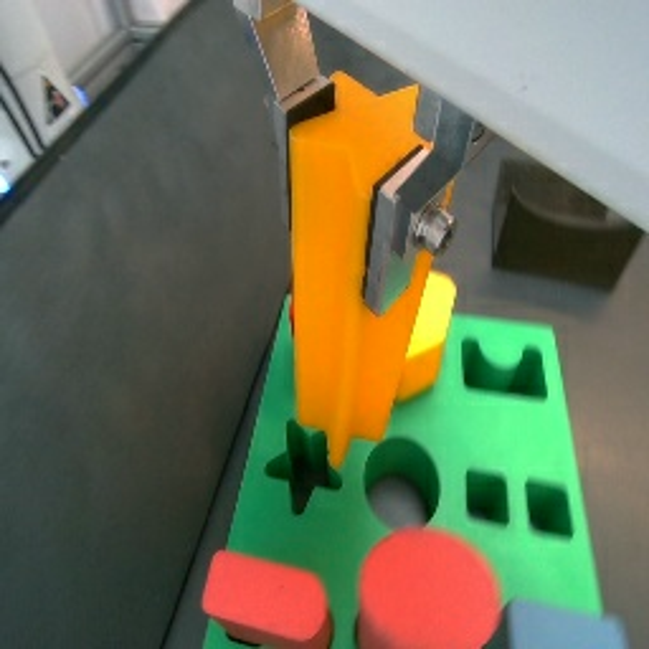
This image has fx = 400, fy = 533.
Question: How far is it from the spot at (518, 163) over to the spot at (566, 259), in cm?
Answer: 11.1 centimetres

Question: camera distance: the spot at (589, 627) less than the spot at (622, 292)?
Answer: yes

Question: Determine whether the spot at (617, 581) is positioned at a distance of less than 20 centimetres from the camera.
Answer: no

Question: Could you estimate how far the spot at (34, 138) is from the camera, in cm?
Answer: 42.9 centimetres

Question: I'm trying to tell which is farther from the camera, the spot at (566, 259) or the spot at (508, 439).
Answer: the spot at (566, 259)

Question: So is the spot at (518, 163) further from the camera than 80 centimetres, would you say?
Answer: no

